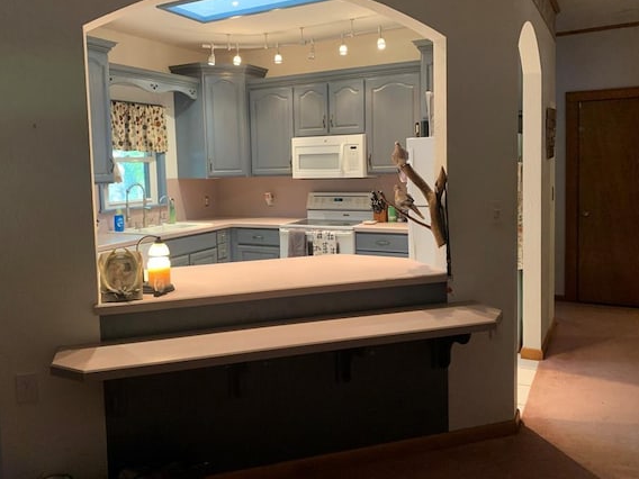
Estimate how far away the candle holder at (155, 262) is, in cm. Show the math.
Endpoints: (147, 236), (157, 296)
Actual span: about 25.8 cm
Span in pixels = sqrt((157 - 147)^2 + (296 - 236)^2) = 61 px
Focal length: about 550 px
Distance from the camera = focal length * actual span / span in pixels = 550 * 25.8 / 61 = 232.6 cm
